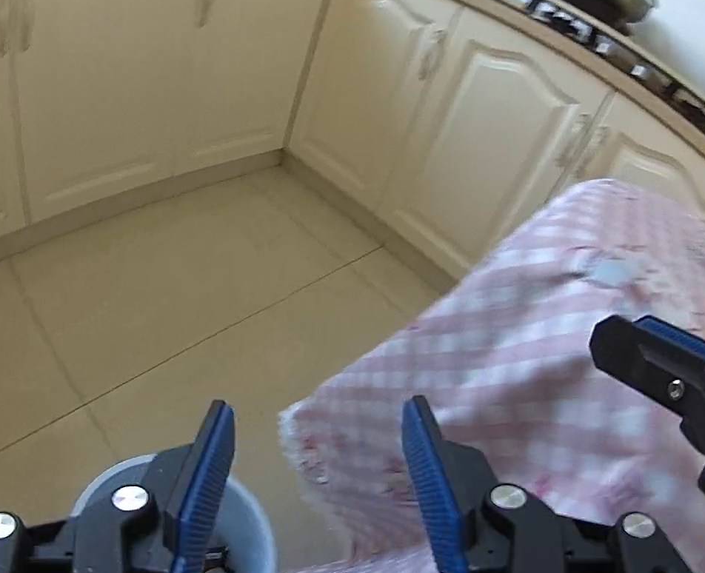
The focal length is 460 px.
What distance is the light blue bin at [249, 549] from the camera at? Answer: 51.4 centimetres
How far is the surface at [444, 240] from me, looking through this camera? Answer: 122.7 centimetres
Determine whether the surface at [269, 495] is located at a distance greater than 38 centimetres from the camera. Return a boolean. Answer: true
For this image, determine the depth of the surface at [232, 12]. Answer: 94.0 centimetres
